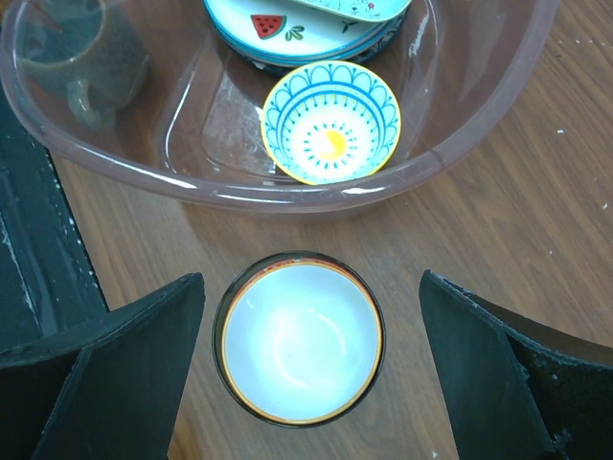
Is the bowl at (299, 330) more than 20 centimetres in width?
no

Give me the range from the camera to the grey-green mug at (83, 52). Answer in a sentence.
From where the picture was taken, the grey-green mug at (83, 52) is about 31.5 centimetres away.

